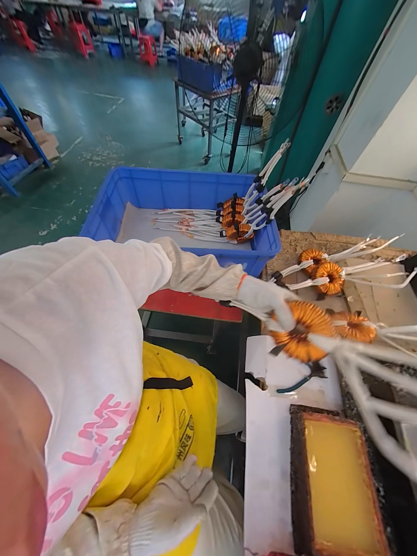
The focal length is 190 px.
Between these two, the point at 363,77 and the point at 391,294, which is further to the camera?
the point at 363,77

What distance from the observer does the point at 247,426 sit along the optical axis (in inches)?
17.54

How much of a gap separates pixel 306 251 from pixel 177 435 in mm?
707

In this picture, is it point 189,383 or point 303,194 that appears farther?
point 303,194

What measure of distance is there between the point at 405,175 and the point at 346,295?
894mm

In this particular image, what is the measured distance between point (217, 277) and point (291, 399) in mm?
368

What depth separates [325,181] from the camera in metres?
1.319

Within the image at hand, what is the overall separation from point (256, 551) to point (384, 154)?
4.853 feet

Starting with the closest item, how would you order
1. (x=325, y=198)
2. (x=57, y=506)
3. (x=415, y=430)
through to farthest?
(x=57, y=506), (x=415, y=430), (x=325, y=198)

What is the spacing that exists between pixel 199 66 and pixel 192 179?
5.769 ft

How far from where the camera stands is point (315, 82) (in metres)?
1.254

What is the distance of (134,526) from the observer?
1.040 ft

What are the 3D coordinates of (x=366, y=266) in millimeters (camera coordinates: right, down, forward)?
(572, -41, 688)

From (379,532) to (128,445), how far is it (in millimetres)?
468

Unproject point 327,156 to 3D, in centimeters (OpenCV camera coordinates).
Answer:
(78.7, -80.1, 125.4)

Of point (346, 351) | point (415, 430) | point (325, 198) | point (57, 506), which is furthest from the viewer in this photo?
point (325, 198)

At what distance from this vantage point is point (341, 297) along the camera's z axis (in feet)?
2.195

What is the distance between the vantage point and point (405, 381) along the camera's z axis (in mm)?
266

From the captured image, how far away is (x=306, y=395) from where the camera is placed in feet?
1.595

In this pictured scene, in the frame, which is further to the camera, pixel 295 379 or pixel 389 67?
pixel 389 67

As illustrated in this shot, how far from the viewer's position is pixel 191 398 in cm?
49.3

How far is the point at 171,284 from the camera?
1.398 ft

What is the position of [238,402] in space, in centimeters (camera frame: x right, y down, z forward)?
(9.4, 38.6, 58.8)
